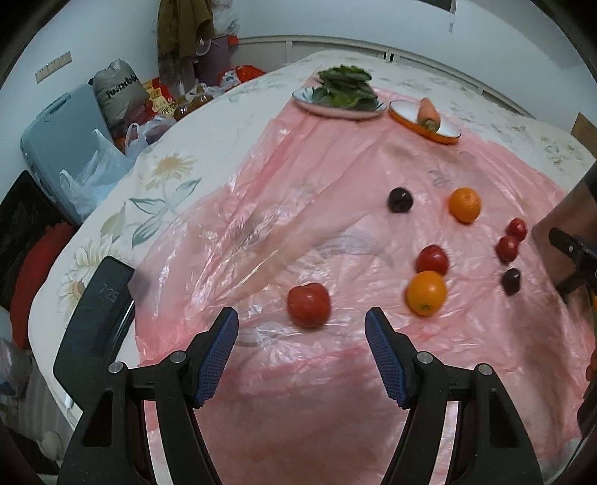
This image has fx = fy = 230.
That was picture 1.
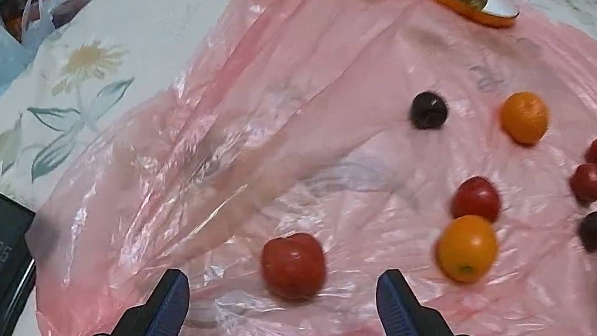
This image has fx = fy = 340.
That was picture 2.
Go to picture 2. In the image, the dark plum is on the right.
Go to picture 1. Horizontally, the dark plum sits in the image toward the right.
